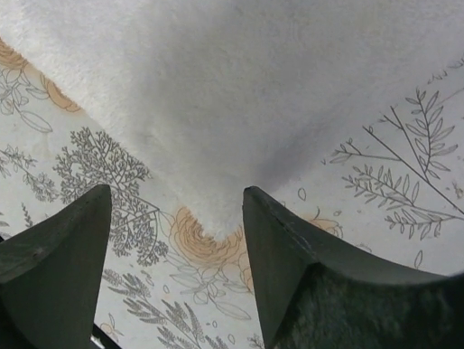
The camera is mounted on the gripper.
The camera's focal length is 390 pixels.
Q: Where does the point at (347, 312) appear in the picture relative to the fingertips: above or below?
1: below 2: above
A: 1
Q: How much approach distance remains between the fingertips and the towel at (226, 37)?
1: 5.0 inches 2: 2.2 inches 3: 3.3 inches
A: 2
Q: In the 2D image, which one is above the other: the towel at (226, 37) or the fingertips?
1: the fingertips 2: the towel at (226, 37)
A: 2
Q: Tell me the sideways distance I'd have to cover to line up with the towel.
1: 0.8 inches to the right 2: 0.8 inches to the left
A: 1
